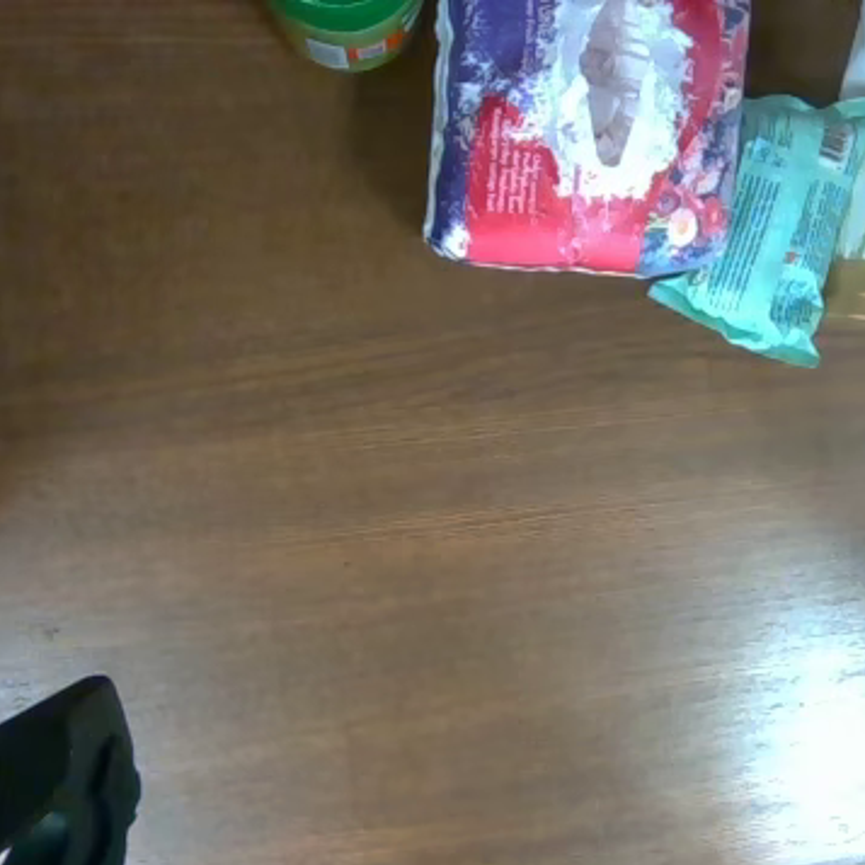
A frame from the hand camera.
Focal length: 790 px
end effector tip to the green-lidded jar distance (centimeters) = 28.0
